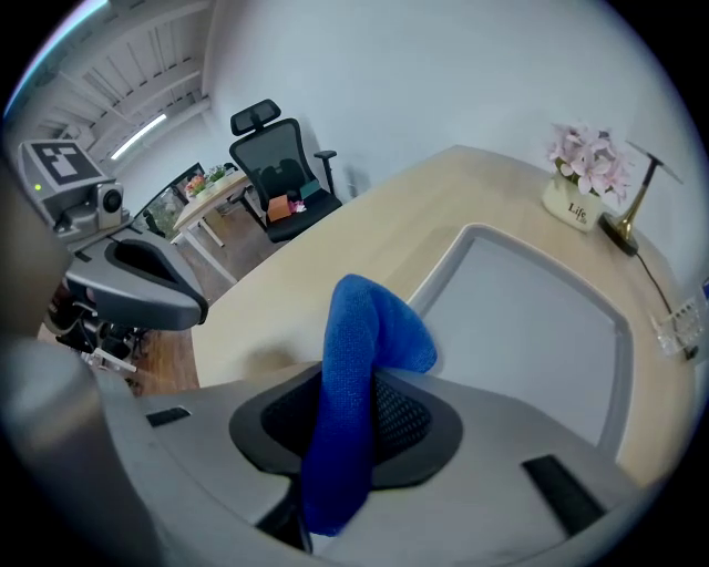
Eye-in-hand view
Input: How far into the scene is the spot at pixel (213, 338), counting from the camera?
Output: 19.2 cm
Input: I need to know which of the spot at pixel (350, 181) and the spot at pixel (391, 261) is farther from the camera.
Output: the spot at pixel (350, 181)
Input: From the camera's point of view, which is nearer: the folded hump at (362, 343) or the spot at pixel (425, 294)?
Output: the folded hump at (362, 343)
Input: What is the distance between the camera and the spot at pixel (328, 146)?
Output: 105.0 cm
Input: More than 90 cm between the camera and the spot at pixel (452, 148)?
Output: nope
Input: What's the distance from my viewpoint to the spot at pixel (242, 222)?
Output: 242.7 cm
